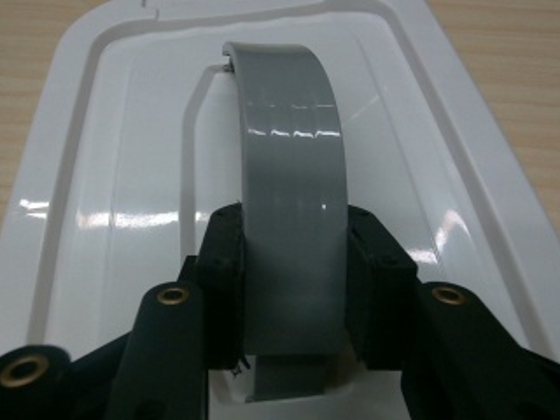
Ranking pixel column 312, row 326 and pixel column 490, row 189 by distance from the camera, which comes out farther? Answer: Pixel column 490, row 189
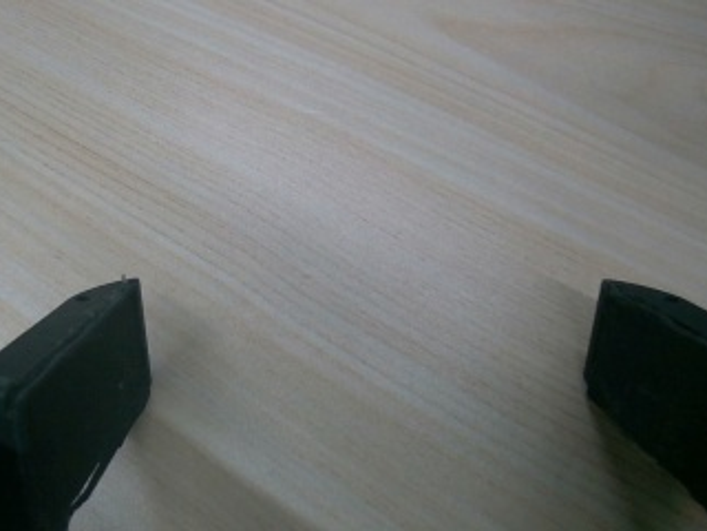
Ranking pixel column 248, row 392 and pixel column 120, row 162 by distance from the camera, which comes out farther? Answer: Pixel column 120, row 162
